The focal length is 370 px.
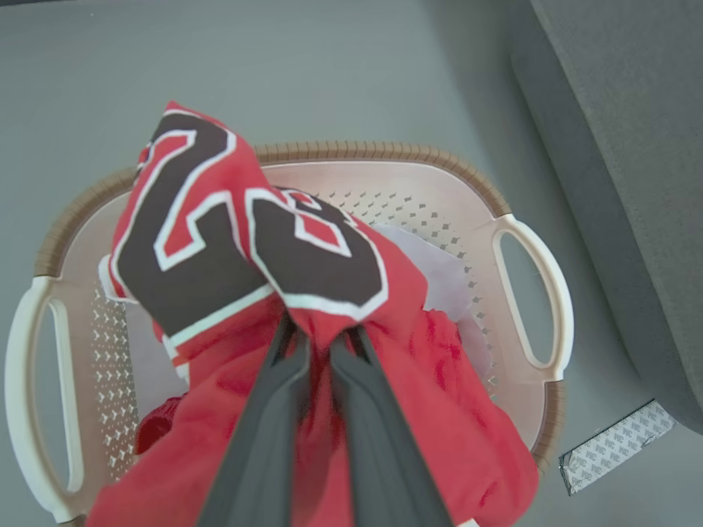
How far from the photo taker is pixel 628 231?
0.379m

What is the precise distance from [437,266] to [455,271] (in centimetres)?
1.7

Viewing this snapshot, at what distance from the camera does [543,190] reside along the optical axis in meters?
0.501

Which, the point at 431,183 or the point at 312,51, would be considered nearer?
the point at 431,183

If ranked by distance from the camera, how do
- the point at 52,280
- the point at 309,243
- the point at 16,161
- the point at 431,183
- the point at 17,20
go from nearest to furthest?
the point at 309,243
the point at 52,280
the point at 431,183
the point at 16,161
the point at 17,20

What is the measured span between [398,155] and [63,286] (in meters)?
0.220

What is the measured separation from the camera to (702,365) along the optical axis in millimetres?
341

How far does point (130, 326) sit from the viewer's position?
257 millimetres

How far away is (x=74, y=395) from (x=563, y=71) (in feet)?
1.637

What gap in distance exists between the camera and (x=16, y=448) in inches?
5.18

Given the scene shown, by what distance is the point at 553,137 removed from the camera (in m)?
0.441

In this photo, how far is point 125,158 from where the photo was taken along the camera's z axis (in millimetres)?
346

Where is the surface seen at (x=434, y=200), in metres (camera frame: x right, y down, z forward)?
(0.063, -0.048, 0.292)

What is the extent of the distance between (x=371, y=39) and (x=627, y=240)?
0.372 m

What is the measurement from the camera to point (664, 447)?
456 mm

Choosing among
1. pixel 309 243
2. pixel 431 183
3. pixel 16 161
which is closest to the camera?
pixel 309 243

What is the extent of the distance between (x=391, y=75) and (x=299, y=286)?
463mm

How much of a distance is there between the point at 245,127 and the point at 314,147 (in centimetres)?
19.5

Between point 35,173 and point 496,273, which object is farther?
point 35,173

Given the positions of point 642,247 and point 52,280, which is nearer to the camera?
point 52,280

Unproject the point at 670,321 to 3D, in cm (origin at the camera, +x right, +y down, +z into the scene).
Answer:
(29.4, 5.4, 35.9)

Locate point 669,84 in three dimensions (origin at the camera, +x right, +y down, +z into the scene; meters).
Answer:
(0.258, -0.145, 0.320)

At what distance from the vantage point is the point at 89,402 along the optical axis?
0.183m
